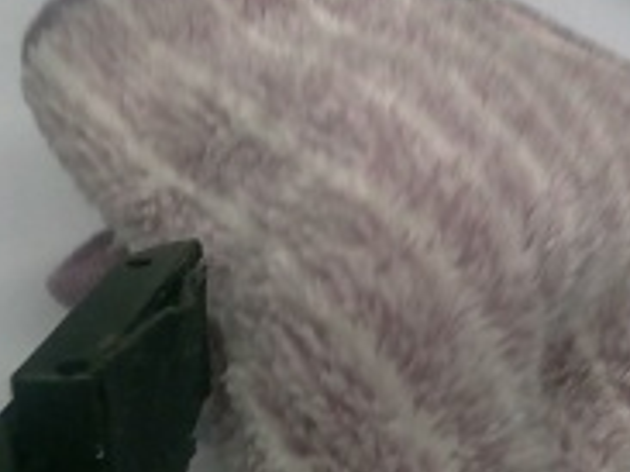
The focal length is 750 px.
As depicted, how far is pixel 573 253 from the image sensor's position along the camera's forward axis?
11.3 cm

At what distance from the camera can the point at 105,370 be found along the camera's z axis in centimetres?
6.8

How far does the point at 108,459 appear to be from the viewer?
0.225 feet

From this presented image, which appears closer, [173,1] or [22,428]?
[22,428]

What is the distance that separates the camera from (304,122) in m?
0.115

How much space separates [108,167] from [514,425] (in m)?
0.067

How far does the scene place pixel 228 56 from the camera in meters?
0.120

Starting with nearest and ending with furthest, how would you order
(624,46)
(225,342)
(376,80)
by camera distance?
(225,342) → (376,80) → (624,46)

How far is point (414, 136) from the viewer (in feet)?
0.363

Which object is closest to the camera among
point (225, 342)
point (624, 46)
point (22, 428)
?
point (22, 428)

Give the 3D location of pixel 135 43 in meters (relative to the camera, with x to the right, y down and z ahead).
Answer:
(-0.028, -0.030, 0.118)

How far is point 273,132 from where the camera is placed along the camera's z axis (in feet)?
0.380

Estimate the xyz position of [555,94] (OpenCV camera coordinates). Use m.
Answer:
(0.037, -0.022, 0.113)

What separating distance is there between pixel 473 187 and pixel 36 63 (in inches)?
2.83

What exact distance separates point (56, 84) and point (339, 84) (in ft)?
0.142

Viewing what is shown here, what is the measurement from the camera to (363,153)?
0.360 ft

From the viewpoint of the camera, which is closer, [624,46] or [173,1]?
[173,1]

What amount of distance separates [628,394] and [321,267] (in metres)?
0.069

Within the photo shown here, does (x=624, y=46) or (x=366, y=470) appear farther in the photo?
(x=624, y=46)

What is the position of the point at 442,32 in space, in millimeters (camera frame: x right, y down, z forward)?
(20, -31, 113)

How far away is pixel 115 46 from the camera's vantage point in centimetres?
11.9

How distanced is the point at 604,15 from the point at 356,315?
171mm

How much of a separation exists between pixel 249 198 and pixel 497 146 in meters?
0.041
